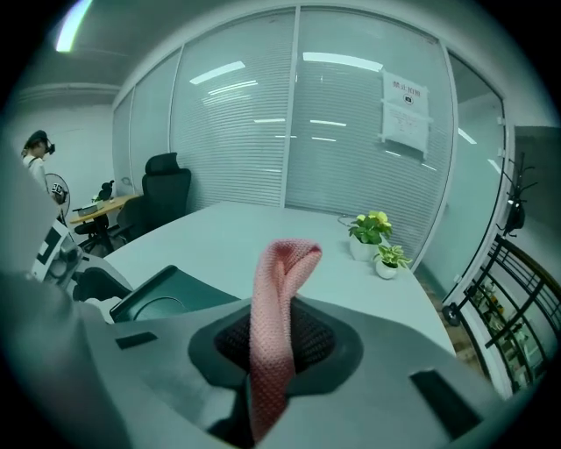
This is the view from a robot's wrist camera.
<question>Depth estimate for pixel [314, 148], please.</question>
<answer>66.3 centimetres</answer>
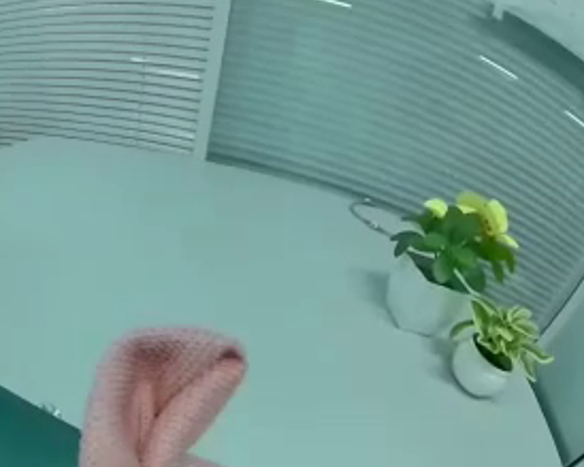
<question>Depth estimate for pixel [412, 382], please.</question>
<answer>29.4 centimetres</answer>
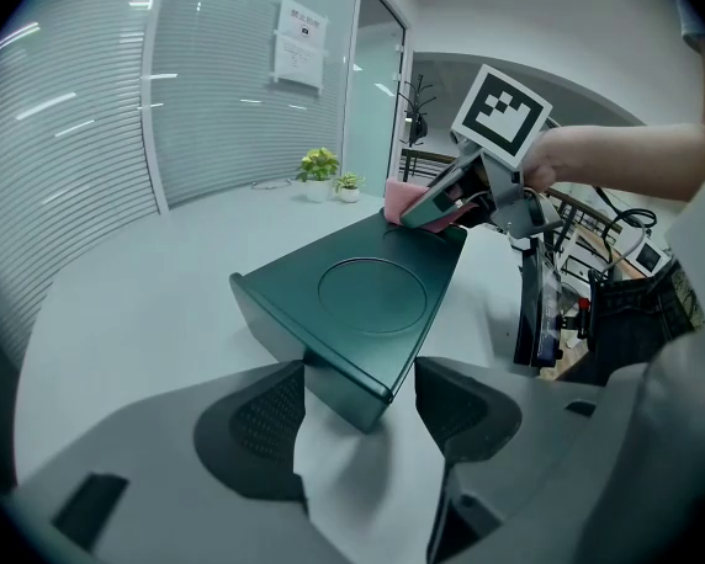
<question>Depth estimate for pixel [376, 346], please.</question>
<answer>9.7 centimetres</answer>
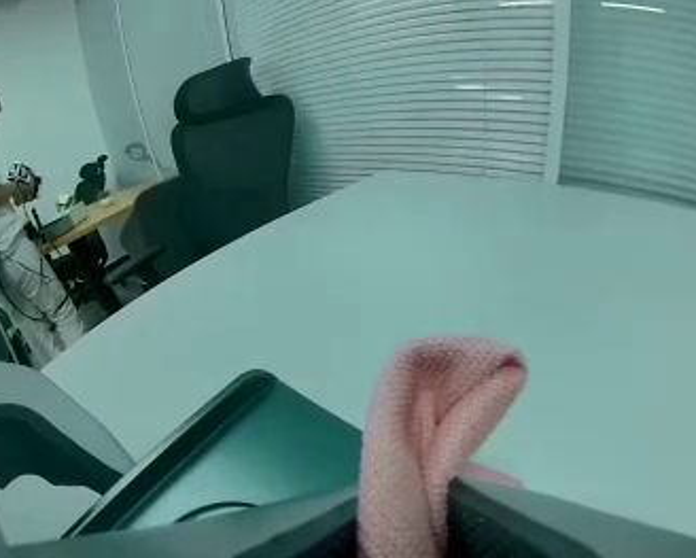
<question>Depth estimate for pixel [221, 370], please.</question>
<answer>28.3 centimetres</answer>
